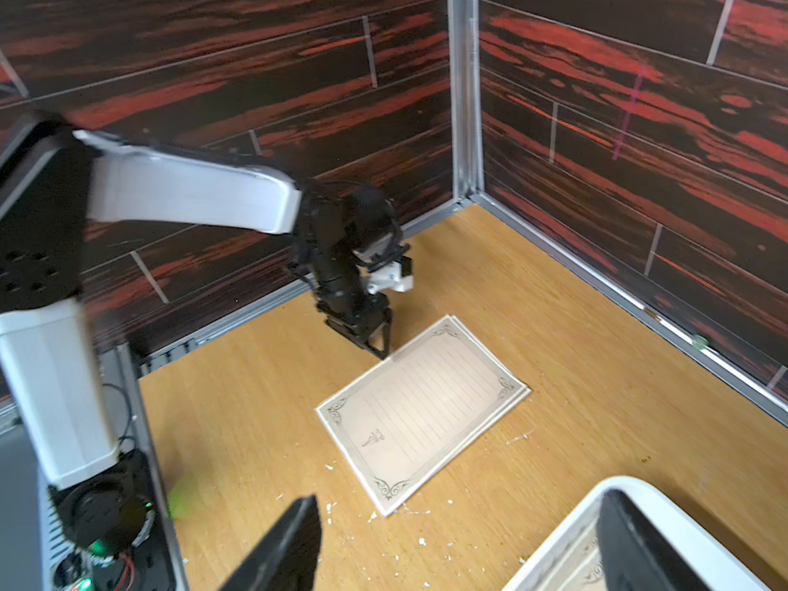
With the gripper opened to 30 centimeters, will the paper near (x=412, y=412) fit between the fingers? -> Yep.
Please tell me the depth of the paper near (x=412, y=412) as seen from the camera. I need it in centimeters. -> 62.2 centimeters.
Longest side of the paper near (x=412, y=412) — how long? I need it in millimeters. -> 255 millimeters.
